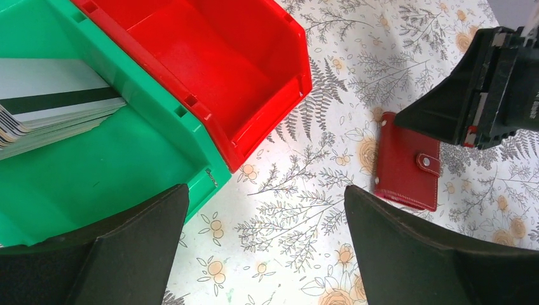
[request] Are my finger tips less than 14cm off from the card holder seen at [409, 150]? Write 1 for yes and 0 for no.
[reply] 0
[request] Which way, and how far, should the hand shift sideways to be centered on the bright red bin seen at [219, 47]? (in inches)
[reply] left by 2.0in
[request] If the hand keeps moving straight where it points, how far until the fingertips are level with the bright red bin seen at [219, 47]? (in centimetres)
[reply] 19.0cm
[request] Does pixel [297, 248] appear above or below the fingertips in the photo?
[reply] below
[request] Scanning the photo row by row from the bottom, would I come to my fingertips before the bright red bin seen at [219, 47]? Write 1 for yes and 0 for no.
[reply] 1
